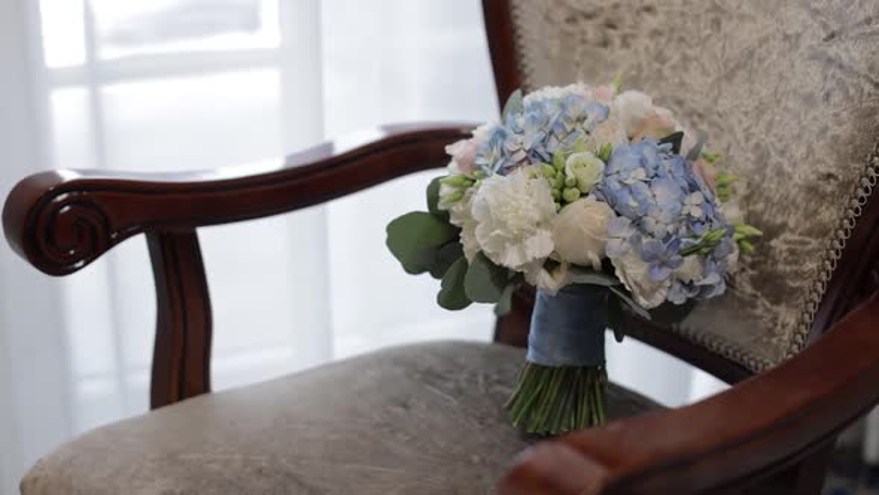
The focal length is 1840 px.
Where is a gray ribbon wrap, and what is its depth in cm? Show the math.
Pixel: (569, 327)
Opposite edges: (540, 364), (599, 288)
Size in pixels = sqrt((599 - 540)^2 + (364 - 288)^2) = 96 px
Actual size: about 7.5 cm
Distance = focal length * actual size / size in pixels = 1840 * 7.5 / 96 = 143.8 cm
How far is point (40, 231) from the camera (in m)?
1.40
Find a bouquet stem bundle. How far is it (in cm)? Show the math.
Pixel: (559, 398)
Opposite edges: (507, 406), (604, 392)
Size in pixels = sqrt((604 - 507)^2 + (406 - 392)^2) = 98 px
Actual size: about 7.7 cm
Distance = focal length * actual size / size in pixels = 1840 * 7.7 / 98 = 144.6 cm
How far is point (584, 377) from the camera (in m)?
1.44
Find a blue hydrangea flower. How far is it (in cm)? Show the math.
Pixel: (663, 216)
Opposite edges: (620, 146), (714, 295)
Size in pixels = sqrt((714 - 620)^2 + (295 - 146)^2) = 176 px
Actual size: about 12.7 cm
Distance = focal length * actual size / size in pixels = 1840 * 12.7 / 176 = 132.8 cm
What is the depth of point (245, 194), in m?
1.51
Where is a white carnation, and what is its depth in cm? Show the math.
Pixel: (514, 218)
Opposite edges: (514, 172), (514, 269)
Size in pixels = 269 - 172 = 97 px
Actual size: about 7.0 cm
Distance = focal length * actual size / size in pixels = 1840 * 7.0 / 97 = 132.8 cm
